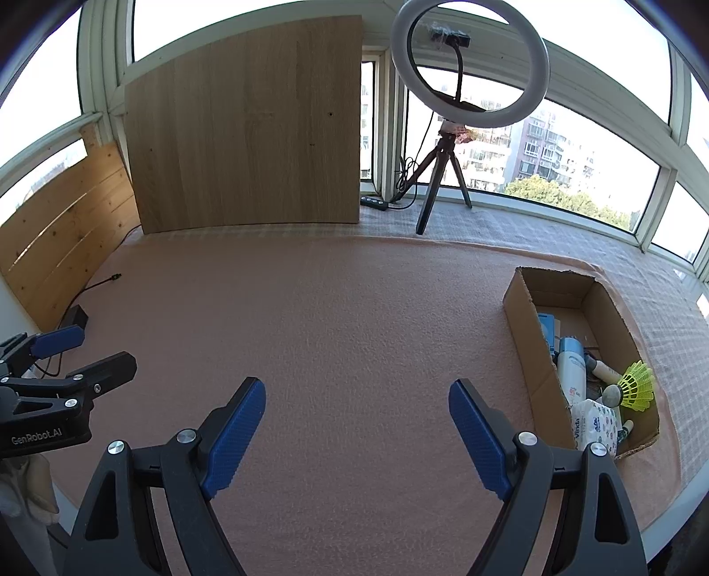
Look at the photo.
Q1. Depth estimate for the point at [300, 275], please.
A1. 39.6 cm

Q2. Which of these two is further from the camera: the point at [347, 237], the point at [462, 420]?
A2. the point at [347, 237]

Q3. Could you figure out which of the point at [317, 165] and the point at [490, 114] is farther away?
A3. the point at [317, 165]

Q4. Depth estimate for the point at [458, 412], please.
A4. 9.8 cm

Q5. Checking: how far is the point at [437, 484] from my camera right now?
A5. 20.1 cm

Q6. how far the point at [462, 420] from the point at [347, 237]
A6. 40.6 cm

